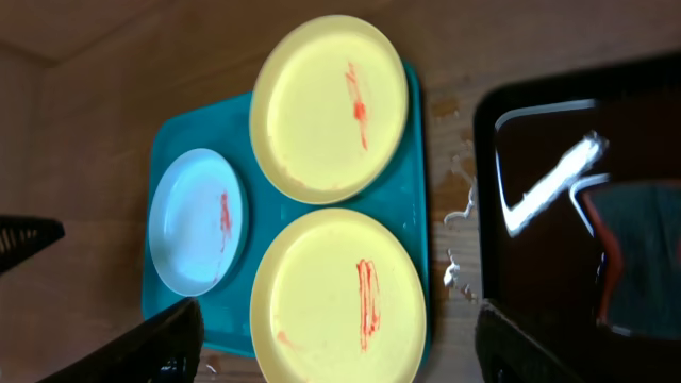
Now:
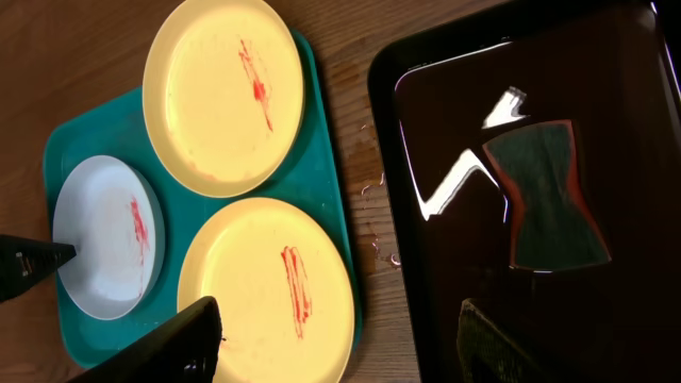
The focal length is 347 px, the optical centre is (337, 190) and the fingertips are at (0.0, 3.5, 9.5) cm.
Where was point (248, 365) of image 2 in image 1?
[309, 365]
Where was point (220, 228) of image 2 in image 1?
[302, 231]
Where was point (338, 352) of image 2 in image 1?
[403, 371]
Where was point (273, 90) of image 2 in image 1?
[373, 112]
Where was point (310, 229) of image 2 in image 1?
[389, 246]
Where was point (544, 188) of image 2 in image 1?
[652, 248]
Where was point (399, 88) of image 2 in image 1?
[502, 126]
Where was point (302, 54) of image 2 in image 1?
[407, 83]
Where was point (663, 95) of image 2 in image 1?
out of view
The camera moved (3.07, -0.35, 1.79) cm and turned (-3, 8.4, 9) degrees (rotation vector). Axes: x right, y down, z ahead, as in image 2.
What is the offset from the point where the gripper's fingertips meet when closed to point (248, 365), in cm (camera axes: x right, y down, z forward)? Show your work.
Same point in image 1: (309, 365)
Lens distortion: small
Corrected for the turn = (309, 365) rotated by (3, -8.4, -9) degrees = (285, 352)
Parallax in x = 285 - 248 = 37 px
Pixels from centre = 285 - 337 = -52 px
Depth = (focal length · move right - pixels from centre · move ahead) / parallax = (347 · 3.07 - (-52) · 1.79) / 37 = (1065.29 - (-93.08)) / 37 = 1158.37 / 37 = 31.3 cm
Right of the camera ≈ -8.1 cm
Down from the camera ≈ 16.0 cm
From the fingertips = (right, down, depth) - fingertips = (-8.1, 16.0, 31.3) - (0.0, 3.5, 9.5) = (-8.1, 12.5, 21.8) cm
Between the fingers? no
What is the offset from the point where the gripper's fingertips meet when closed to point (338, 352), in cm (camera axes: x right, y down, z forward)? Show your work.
Same point in image 1: (403, 371)
Lens distortion: small
Corrected for the turn = (403, 371) rotated by (3, -8.4, -9) degrees = (375, 337)
Parallax in x = 375 - 338 = 37 px
Pixels from centre = 375 - 337 = 38 px
Depth = (focal length · move right - pixels from centre · move ahead) / parallax = (347 · 3.07 - 38 · 1.79) / 37 = (1065.29 - 68.02) / 37 = 997.27 / 37 = 27.0 cm
Right of the camera ≈ 0.1 cm
Down from the camera ≈ 12.8 cm
From the fingertips = (right, down, depth) - fingertips = (0.1, 12.8, 27.0) - (0.0, 3.5, 9.5) = (0.1, 9.3, 17.5) cm
Between the fingers? no
